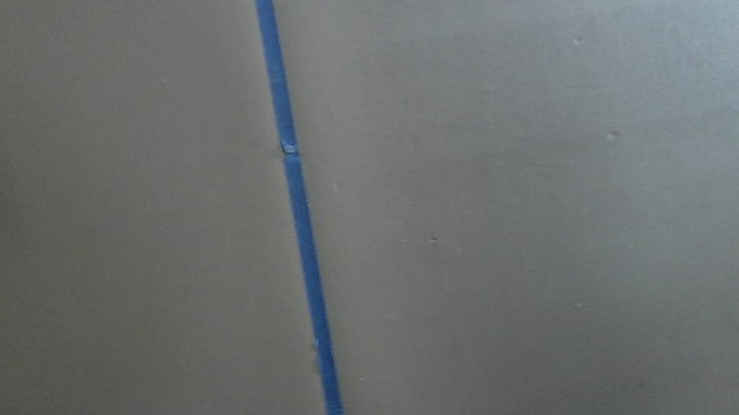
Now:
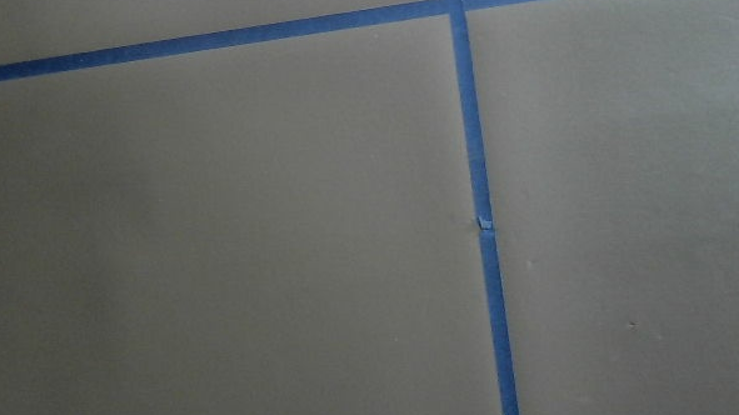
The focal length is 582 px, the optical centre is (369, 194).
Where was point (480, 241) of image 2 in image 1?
[285, 167]
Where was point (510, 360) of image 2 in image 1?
[320, 284]
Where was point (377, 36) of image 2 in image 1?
out of view
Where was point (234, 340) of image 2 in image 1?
[16, 288]
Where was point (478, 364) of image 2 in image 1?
[288, 290]
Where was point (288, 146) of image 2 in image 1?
[65, 69]
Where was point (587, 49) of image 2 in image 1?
out of view
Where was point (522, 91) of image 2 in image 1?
[320, 10]
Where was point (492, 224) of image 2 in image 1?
[296, 148]
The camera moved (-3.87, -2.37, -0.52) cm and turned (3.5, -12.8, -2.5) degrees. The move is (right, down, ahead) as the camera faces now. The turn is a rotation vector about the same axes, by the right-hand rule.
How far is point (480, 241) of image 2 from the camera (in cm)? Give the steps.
In image 1: (285, 167)
Lens distortion: small
With the camera's turn undone = (285, 167) rotated by (-3.5, 12.8, 2.5) degrees = (416, 202)
Parallax in x = 416 − 480 = -64 px
Pixels from centre = 416 − 369 = 47 px
Depth = (focal length × move right − pixels from centre × move ahead) ÷ parallax = (582 × (-3.87) − 47 × (-0.52)) ÷ (-64) = (-2252.34 − (-24.44)) ÷ (-64) = -2227.9 ÷ (-64) = 34.8 cm
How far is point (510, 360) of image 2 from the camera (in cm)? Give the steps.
In image 1: (320, 284)
Lens distortion: small
With the camera's turn undone = (320, 284) rotated by (-3.5, 12.8, 2.5) degrees = (446, 322)
Parallax in x = 446 − 510 = -64 px
Pixels from centre = 446 − 369 = 77 px
Depth = (focal length × move right − pixels from centre × move ahead) ÷ parallax = (582 × (-3.87) − 77 × (-0.52)) ÷ (-64) = (-2252.34 − (-40.04)) ÷ (-64) = -2212.3 ÷ (-64) = 34.6 cm
